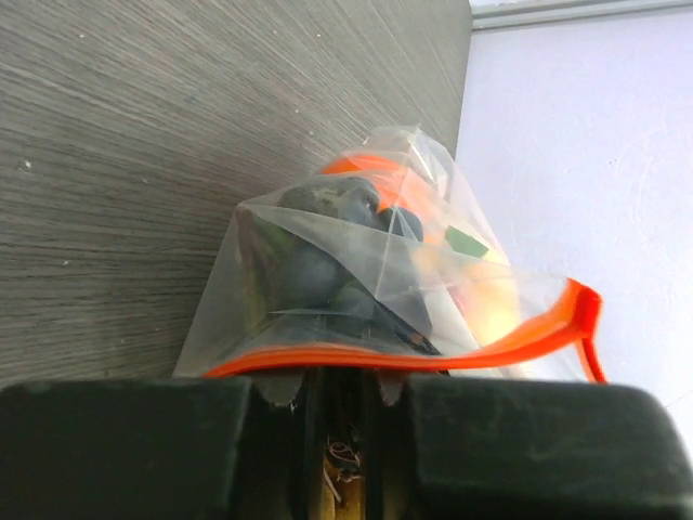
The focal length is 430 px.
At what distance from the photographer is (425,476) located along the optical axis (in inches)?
1.30

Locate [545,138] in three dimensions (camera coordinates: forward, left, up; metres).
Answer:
(0.661, -0.311, 0.193)

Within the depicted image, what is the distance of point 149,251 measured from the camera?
183 millimetres

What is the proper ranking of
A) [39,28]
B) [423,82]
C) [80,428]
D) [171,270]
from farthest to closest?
[423,82]
[171,270]
[39,28]
[80,428]

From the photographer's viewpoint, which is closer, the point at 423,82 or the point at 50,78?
the point at 50,78

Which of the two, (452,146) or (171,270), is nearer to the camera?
(171,270)

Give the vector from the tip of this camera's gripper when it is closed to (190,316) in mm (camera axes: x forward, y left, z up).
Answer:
(58, 75, -10)

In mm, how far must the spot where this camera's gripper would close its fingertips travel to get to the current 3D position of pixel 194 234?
95

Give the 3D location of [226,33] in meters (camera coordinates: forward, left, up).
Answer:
(0.208, 0.059, 0.113)

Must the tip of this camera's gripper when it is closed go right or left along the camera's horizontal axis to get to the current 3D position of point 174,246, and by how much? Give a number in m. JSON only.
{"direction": "left", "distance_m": 0.077}

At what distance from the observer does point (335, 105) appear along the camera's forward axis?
31.1 cm

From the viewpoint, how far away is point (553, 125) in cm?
65.7

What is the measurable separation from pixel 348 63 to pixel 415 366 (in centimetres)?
29.0

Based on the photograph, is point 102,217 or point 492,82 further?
point 492,82

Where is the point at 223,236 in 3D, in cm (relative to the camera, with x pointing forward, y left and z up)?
(22.2, 6.5, 1.3)

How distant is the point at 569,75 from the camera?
25.67 inches

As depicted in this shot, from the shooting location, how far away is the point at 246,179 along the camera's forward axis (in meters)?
0.233

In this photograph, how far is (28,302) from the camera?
0.142m

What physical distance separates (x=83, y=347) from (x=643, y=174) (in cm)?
70.6

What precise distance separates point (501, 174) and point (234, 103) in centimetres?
56.4

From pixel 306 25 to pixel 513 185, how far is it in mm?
504

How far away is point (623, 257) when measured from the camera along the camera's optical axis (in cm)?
61.0

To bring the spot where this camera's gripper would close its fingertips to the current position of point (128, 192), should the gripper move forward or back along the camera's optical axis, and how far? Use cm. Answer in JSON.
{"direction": "forward", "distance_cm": 2.1}

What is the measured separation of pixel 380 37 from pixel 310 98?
5.26 inches

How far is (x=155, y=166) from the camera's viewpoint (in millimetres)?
181

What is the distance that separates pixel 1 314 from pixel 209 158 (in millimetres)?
109

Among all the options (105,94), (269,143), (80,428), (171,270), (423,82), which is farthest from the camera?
(423,82)
